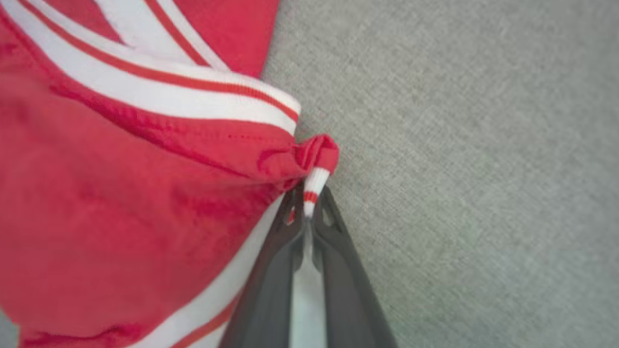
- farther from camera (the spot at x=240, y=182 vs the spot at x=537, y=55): The spot at x=537, y=55
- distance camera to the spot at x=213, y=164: 9.8 cm
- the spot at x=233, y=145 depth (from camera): 9.8 cm
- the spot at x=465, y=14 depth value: 12.1 cm
